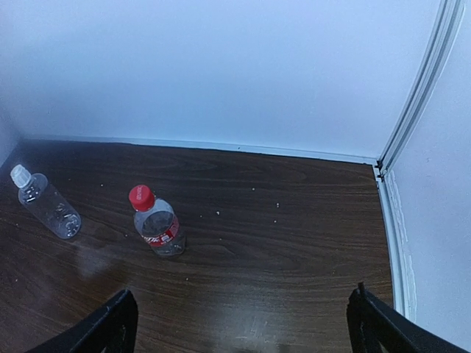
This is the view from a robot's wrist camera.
* **side offset from the jaws to the bottle seen at (40, 198):** Left 0.345m
* **end effector approach distance the bottle seen at (40, 198):** 0.226m
* **L/R of the white cap seen at (22, 173) w.r.t. gripper:** Left
* **the white cap seen at (22, 173) distance from lens:** 0.306m
* **the red cap seen at (141, 196) lateral side vs the fingertips:** Left
